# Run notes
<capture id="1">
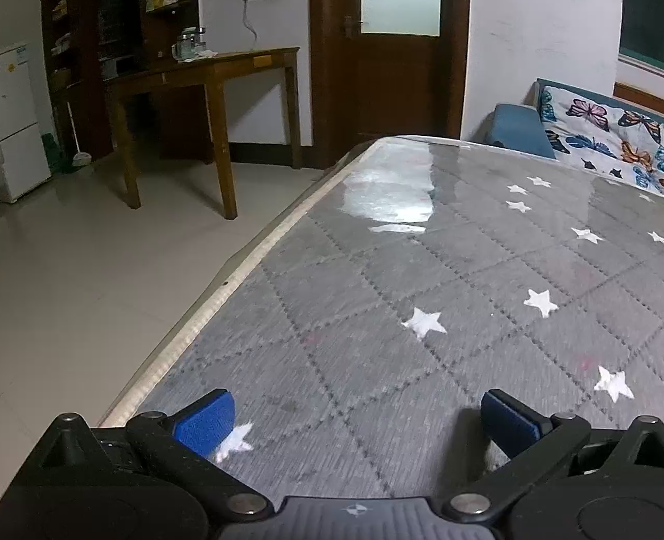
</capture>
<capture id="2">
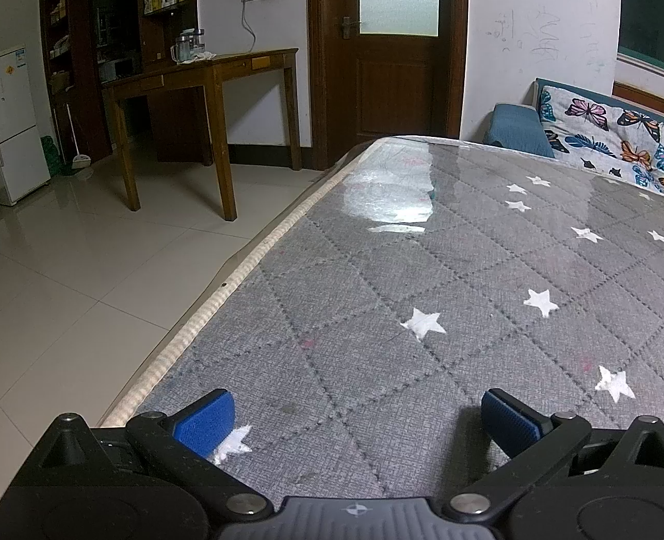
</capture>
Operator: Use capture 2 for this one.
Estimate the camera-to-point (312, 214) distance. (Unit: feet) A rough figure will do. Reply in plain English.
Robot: 1 ft from the camera.
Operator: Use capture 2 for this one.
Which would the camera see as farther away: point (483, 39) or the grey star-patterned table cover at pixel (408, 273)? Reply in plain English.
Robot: Point (483, 39) lies farther out.
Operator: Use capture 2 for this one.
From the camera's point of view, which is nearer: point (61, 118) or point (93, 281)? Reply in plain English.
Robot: Point (93, 281) is closer to the camera.
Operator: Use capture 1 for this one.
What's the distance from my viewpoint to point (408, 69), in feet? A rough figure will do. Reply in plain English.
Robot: Around 7 ft.
